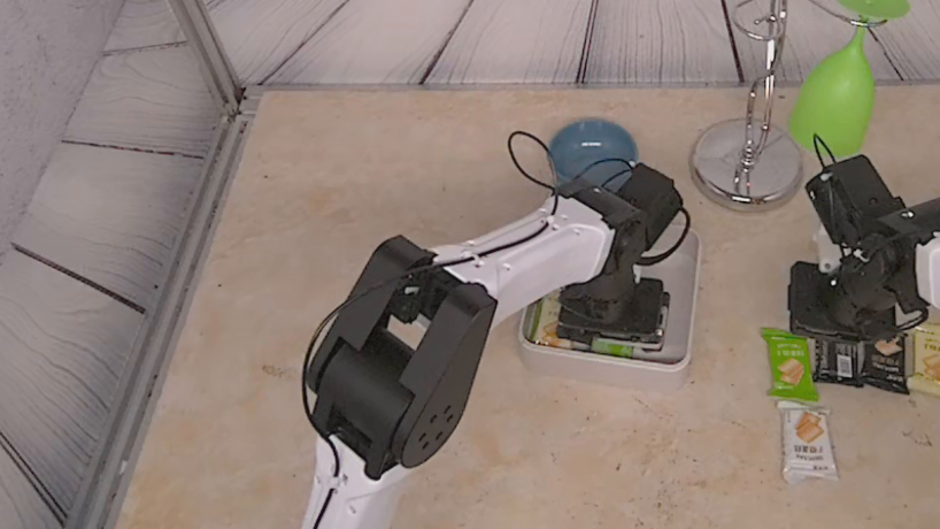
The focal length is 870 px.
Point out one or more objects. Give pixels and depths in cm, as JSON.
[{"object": "pale yellow cookie packet", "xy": [934, 349], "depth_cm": 95.9}, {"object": "white cookie packet", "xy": [809, 450], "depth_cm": 88.2}, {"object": "green cookie packet", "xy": [791, 360], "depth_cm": 94.9}, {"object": "blue ceramic bowl", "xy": [582, 153], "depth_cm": 112.7}, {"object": "green plastic wine glass", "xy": [833, 96], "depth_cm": 89.6}, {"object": "chrome wine glass rack", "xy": [754, 163], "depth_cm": 112.6}]
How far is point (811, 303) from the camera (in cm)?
83.1
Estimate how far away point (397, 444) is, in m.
0.55
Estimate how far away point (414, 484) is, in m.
0.88
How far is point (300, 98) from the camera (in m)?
1.25
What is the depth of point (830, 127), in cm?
92.0
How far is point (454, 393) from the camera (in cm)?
57.2
